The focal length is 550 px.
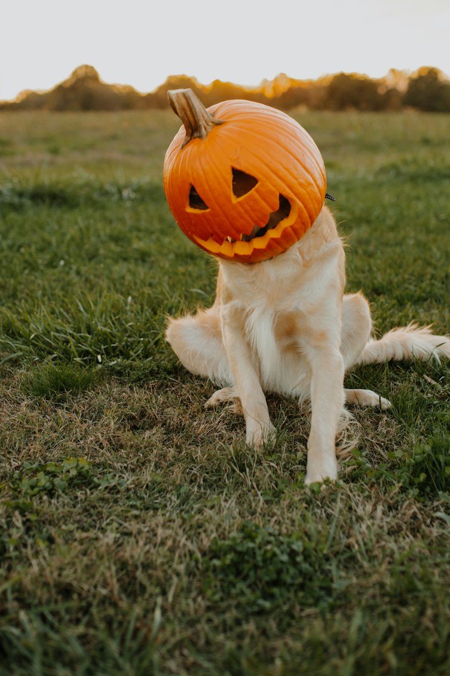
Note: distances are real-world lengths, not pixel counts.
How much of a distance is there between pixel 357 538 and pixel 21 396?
1795mm

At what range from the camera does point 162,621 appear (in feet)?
5.26

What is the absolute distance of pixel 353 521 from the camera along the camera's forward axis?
1919 mm

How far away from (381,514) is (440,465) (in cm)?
35

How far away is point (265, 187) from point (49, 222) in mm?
4164

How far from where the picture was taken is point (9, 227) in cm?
553

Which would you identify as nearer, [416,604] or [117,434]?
[416,604]

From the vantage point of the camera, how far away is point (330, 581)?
171cm

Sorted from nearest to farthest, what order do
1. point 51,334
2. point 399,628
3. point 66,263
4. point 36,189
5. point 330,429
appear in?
point 399,628 → point 330,429 → point 51,334 → point 66,263 → point 36,189

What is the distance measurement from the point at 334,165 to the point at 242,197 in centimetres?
812

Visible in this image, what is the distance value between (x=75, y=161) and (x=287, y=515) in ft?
32.8

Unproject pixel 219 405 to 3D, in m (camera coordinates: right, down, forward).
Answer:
(-0.03, 0.34, 2.82)

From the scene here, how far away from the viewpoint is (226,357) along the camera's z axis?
2.96 metres

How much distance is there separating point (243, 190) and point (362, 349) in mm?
1237

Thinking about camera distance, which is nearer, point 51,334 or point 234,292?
point 234,292

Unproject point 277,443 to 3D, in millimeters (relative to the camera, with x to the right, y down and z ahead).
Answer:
(236, 466, 2488)

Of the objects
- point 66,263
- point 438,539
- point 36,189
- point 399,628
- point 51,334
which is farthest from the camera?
point 36,189

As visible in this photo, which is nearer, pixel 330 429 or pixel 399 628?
pixel 399 628

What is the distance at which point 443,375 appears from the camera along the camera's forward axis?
288 centimetres

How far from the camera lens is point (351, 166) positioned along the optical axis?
9.63 m

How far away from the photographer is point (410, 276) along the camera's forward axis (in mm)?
4264

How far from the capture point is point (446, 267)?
435 centimetres

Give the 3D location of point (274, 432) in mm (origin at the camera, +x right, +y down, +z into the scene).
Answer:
(224, 421, 2501)
